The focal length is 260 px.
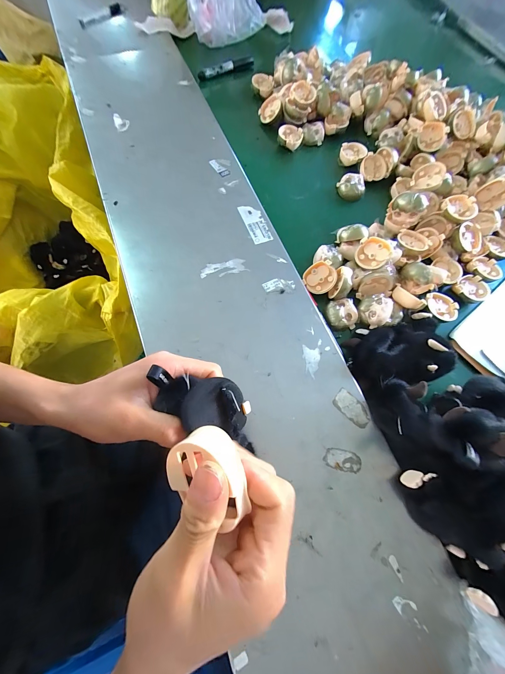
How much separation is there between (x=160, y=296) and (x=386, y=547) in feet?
1.308

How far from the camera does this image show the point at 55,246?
797mm

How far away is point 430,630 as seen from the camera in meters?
0.248

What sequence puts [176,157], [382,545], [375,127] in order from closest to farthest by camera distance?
[382,545] < [176,157] < [375,127]

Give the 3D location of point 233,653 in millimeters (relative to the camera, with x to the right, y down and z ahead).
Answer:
(-17, 292, 237)

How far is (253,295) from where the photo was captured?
0.364 metres

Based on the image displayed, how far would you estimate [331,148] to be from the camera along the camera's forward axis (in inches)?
20.58

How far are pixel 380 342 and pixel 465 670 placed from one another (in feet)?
1.050

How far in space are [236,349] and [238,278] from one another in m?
0.109

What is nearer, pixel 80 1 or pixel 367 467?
pixel 367 467

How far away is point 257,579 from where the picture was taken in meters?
0.126

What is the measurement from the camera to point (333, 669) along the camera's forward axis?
0.772ft

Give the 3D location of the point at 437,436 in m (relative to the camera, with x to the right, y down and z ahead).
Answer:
(0.184, 0.099, 0.255)

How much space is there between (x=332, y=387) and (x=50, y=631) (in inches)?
16.66

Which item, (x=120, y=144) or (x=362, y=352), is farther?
(x=120, y=144)

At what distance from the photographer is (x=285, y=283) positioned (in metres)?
0.378

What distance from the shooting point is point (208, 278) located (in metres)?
0.374

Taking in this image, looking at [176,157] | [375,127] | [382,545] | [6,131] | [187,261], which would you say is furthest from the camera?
[6,131]

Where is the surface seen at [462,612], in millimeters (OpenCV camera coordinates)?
(208, 274, 255)

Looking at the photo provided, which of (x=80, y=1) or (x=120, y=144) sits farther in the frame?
(x=80, y=1)

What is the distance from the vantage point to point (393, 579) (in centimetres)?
26.1

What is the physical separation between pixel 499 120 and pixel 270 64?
0.515 meters

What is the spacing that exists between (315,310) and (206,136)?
39.0 cm
